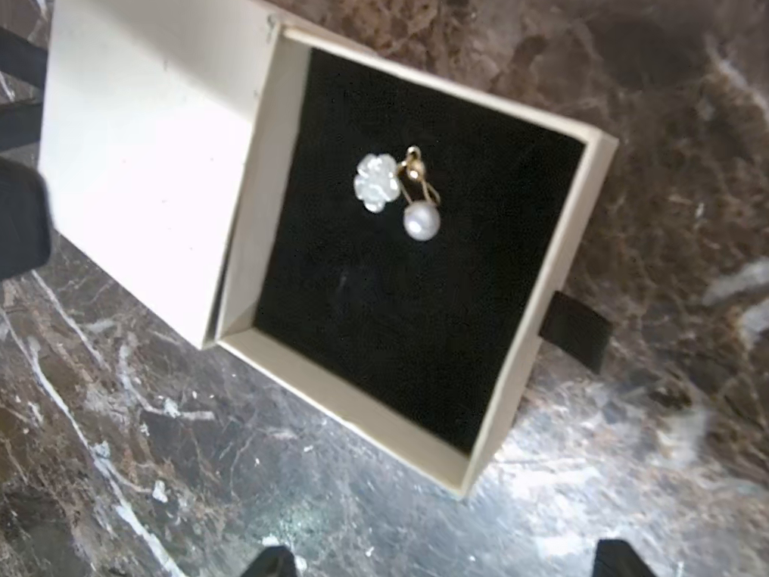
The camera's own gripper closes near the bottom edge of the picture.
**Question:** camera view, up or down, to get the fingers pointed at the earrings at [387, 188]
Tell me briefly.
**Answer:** Up, as the camera sees it.

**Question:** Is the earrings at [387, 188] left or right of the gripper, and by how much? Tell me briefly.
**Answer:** From here, 1.4 centimetres left.

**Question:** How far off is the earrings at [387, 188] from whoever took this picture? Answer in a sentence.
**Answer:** That's 11.7 centimetres.

